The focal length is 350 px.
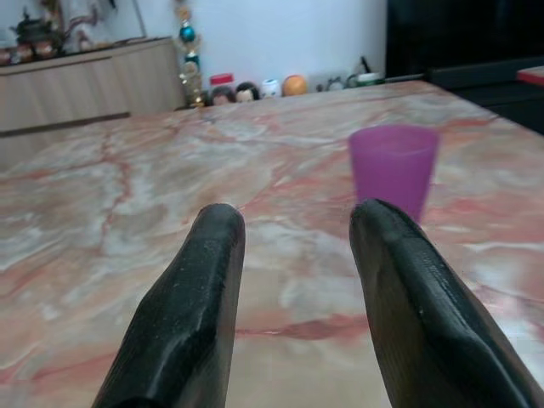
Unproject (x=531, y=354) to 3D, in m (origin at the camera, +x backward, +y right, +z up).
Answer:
(-0.196, 0.149, -0.088)

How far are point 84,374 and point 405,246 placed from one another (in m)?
0.245

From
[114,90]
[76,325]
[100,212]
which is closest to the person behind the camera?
[76,325]

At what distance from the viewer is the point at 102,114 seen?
1026 mm

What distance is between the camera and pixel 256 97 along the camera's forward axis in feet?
4.836

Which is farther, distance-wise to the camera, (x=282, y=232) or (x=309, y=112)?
(x=309, y=112)

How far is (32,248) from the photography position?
15.14 inches

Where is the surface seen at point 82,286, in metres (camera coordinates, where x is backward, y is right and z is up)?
(-0.311, -0.175, -0.077)

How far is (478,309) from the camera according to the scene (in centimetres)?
6.1

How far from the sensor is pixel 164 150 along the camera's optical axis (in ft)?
2.068

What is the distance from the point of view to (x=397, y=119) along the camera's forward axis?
0.603 metres

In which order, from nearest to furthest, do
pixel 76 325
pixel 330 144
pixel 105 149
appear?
pixel 76 325 → pixel 330 144 → pixel 105 149

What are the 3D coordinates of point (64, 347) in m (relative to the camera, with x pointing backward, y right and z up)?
(-0.252, -0.156, -0.107)

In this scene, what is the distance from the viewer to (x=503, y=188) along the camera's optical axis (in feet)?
1.167

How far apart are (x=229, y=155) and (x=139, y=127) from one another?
1.196ft

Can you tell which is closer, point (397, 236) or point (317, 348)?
point (397, 236)

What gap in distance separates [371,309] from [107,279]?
294 millimetres

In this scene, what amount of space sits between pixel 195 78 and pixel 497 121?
3.849ft

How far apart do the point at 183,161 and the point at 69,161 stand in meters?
0.264

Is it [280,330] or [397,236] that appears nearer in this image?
[397,236]

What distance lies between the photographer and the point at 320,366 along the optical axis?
0.685 ft

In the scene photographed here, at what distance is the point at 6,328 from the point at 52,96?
0.944 meters

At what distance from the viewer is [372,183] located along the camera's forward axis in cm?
28.2
